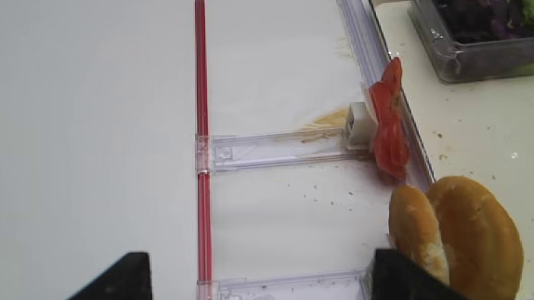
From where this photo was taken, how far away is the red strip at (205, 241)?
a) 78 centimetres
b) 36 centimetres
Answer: b
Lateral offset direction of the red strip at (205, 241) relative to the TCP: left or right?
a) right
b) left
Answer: b
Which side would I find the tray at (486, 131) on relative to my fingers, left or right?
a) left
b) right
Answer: b
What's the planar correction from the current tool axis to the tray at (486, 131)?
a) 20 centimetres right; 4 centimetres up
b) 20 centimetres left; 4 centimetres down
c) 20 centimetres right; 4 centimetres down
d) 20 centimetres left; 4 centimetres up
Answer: c
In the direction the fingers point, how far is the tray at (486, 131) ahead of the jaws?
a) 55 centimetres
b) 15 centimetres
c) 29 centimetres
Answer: c
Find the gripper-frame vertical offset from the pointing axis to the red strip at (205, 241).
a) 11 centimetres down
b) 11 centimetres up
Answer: a
